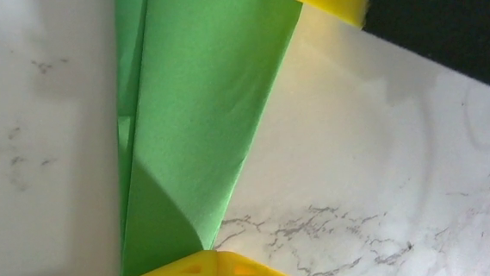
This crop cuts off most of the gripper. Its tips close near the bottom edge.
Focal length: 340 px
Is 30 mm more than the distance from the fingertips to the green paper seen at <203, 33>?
nope
